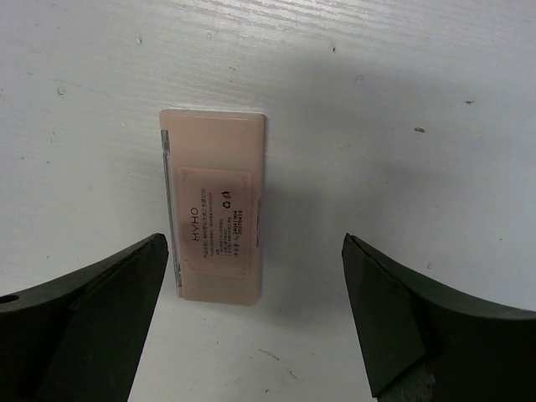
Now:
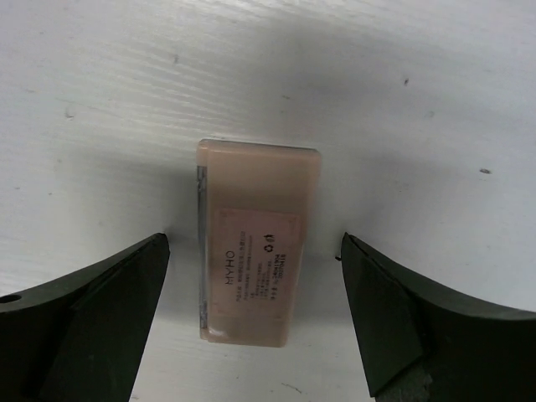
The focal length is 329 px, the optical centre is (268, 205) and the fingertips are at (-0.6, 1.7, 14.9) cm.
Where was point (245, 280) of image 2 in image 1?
[210, 236]
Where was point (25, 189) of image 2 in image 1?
[28, 161]
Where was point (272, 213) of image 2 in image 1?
[226, 171]
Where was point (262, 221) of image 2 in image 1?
[218, 179]
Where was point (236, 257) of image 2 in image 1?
[200, 214]
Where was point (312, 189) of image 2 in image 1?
[259, 149]
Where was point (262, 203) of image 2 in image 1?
[217, 161]
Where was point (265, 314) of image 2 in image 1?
[230, 271]
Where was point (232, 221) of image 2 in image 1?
[193, 179]
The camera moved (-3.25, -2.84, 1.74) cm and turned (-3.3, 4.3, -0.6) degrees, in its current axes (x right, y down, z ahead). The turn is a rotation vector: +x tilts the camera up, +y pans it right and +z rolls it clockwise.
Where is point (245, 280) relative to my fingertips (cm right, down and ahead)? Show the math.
Same point in image 1: (210, 236)
Lens distortion: small
Corrected for the turn = (210, 236) rotated by (3.3, -4.3, 0.6) degrees = (184, 217)
Disparity in y = 217 − 280 = -63 px
Pixels from centre = 217 − 205 = 12 px
Depth = (focal length × move down − pixels from centre × move ahead) ÷ disparity = (329 × (-2.84) − 12 × 1.74) ÷ (-63) = (-934.36 − 20.88) ÷ (-63) = -955.24 ÷ (-63) = 15.2 cm
Right of the camera = (x − centre x) × depth ÷ focal length = (245 − 268) × 15.2 ÷ 329 = -1.1 cm
Down from the camera = (y − centre y) × depth ÷ focal length = (280 − 205) × 15.2 ÷ 329 = 3.5 cm
From the fingertips = (right, down, depth) − fingertips = (-1.1, 3.5, 15.2) − (-0.6, 1.7, 14.9) = (-0.5, 1.8, 0.3) cm
Would the fingertips close on that exact spot? maybe
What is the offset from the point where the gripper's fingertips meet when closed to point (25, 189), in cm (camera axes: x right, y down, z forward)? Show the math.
Same point in image 1: (28, 161)
Lens distortion: small
Corrected for the turn = (28, 161) rotated by (3.3, -4.3, 0.6) degrees = (-14, 135)
Disparity in y = 135 − 189 = -54 px
Pixels from centre = 135 − 205 = -70 px
Depth = (focal length × move down − pixels from centre × move ahead) ÷ disparity = (329 × (-2.84) − (-70) × 1.74) ÷ (-54) = (-934.36 − (-121.8)) ÷ (-54) = -812.56 ÷ (-54) = 15.0 cm
Right of the camera = (x − centre x) × depth ÷ focal length = (25 − 268) × 15.0 ÷ 329 = -11.1 cm
Down from the camera = (y − centre y) × depth ÷ focal length = (189 − 205) × 15.0 ÷ 329 = -0.7 cm
From the fingertips = (right, down, depth) − fingertips = (-11.1, -0.7, 15.0) − (-0.6, 1.7, 14.9) = (-10.5, -2.4, 0.1) cm
Would the fingertips close on that exact spot? no
